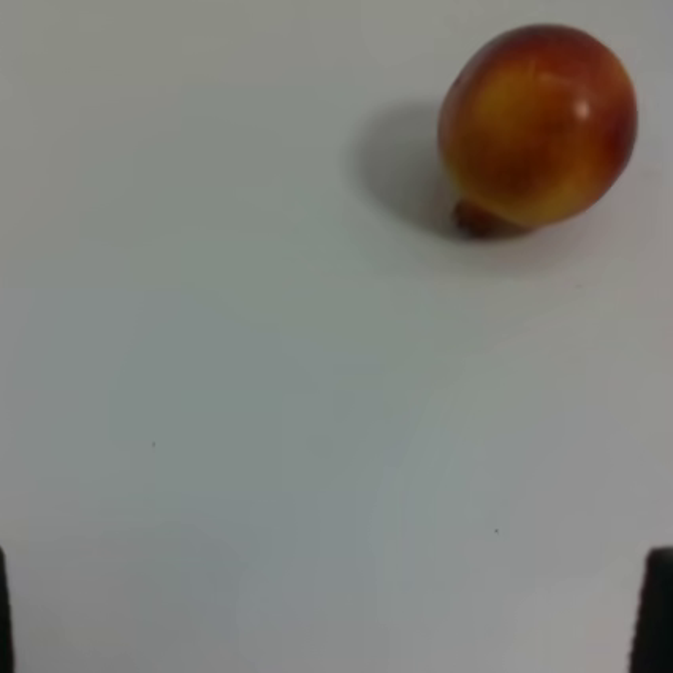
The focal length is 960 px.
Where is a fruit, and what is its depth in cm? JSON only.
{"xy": [537, 133], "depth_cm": 36.1}
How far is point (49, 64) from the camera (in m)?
0.461
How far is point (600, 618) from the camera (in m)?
0.337
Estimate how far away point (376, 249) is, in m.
0.413
